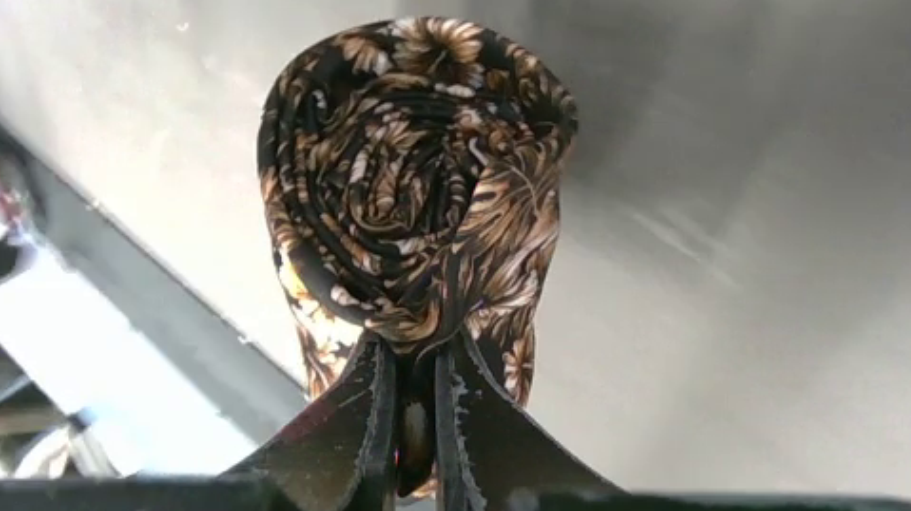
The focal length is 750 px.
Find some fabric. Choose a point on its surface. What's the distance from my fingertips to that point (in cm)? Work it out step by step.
Where the fingertips would meet: pixel (422, 335), depth ~ 14.9 cm
Fabric: pixel (417, 133), depth ~ 13.9 cm
Ahead = object depth - fingertip depth = 13.9 - 14.9 = -1.0 cm
Right of the fingertips ~ -0.1 cm
Down from the fingertips ~ -3.9 cm
Distance = sqrt(ahead**2 + right**2 + down**2) = sqrt((-1.0)**2 + (-0.1)**2 + (-3.9)**2) = 4.0 cm
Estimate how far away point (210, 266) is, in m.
0.398
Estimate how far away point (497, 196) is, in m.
0.128
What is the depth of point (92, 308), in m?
0.604
